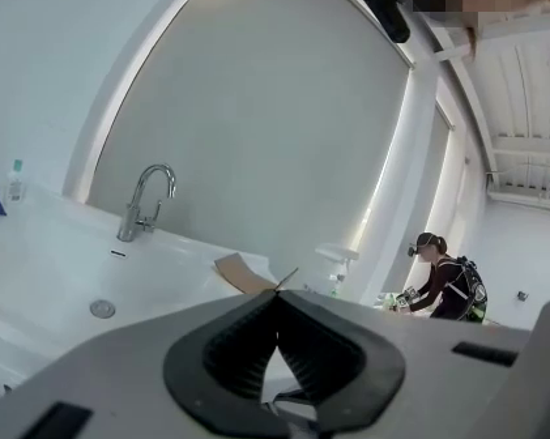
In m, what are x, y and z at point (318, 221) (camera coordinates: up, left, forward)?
(-0.014, -0.255, 1.159)

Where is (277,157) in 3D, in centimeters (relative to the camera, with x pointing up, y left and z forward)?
(30.5, -1.3, 93.7)

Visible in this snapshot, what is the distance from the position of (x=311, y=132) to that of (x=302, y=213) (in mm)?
448

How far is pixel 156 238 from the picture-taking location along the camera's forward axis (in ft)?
1.943

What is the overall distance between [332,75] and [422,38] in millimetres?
1116

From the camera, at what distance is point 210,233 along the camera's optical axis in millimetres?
885

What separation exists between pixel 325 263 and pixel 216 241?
2.087 ft

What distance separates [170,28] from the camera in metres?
0.558

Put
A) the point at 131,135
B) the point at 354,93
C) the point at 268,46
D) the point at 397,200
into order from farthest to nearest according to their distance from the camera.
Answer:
1. the point at 397,200
2. the point at 354,93
3. the point at 268,46
4. the point at 131,135

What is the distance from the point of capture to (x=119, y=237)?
507mm

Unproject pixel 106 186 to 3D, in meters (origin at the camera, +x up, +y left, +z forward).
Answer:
(0.116, 0.670, 0.639)

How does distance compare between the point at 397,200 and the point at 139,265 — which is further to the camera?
the point at 397,200

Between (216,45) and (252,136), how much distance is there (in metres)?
0.462

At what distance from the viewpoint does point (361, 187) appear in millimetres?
1267

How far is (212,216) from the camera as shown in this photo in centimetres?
86.9

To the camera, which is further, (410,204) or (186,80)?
(410,204)

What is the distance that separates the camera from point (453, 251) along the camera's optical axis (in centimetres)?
224.7

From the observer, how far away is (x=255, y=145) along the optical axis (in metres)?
0.872

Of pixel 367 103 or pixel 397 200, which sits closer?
pixel 367 103

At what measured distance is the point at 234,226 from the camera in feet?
3.052

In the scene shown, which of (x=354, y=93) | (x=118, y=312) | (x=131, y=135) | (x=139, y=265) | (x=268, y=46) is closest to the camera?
(x=118, y=312)

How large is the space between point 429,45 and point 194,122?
203.7cm

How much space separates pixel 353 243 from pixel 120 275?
1336mm
